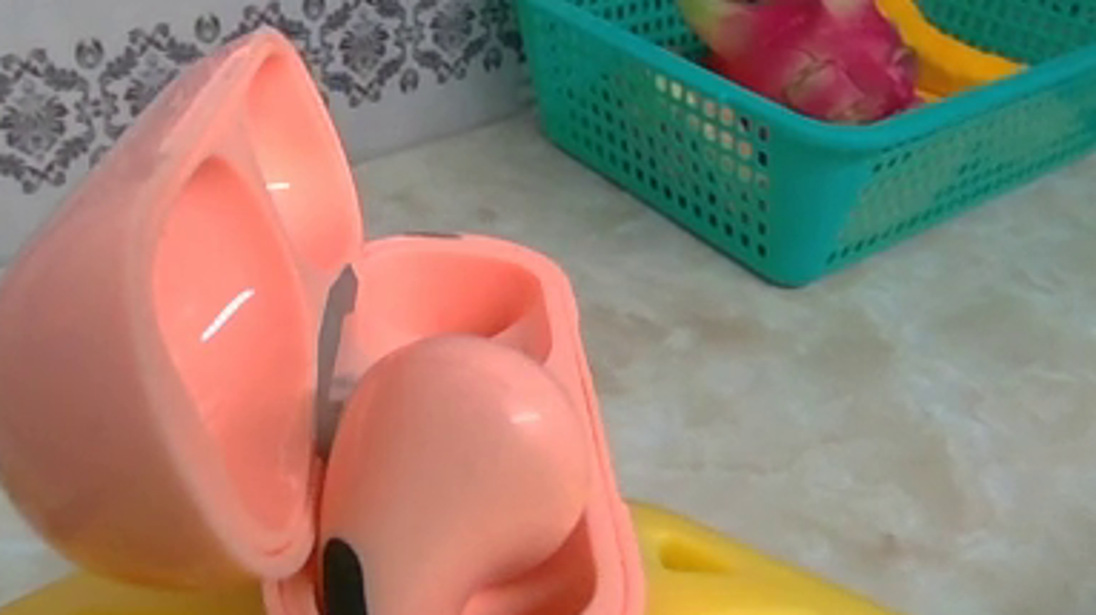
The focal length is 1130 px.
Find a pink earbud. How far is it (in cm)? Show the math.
Position in the image: (459, 464)
Opposite edges: (328, 471), (575, 520)
Span in pixels = √((575 − 328)² + (520 − 471)²) = 252 px
Physical span ≈ 1.4 cm
Depth = focal length × physical span / span in pixels = 1130 × 1.4 / 252 = 6.3 cm
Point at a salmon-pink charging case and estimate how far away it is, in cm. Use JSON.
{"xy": [173, 341], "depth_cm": 6.1}
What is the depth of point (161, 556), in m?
0.061
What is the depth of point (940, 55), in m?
0.646
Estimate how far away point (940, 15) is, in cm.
75.0
